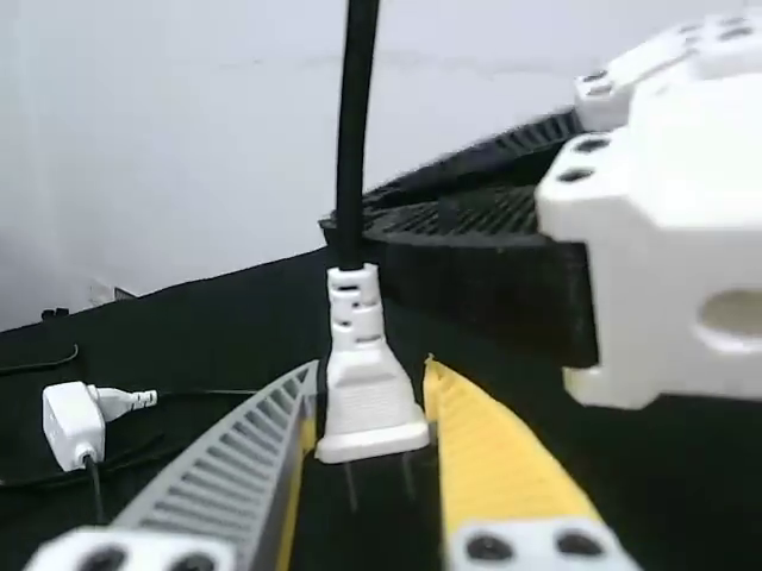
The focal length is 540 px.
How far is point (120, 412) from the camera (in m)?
0.33
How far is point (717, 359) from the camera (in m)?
0.08
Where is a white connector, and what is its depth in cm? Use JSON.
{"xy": [374, 416], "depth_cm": 11.6}
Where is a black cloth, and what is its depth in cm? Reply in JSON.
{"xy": [257, 312], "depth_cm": 48.1}
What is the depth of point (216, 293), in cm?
51.5
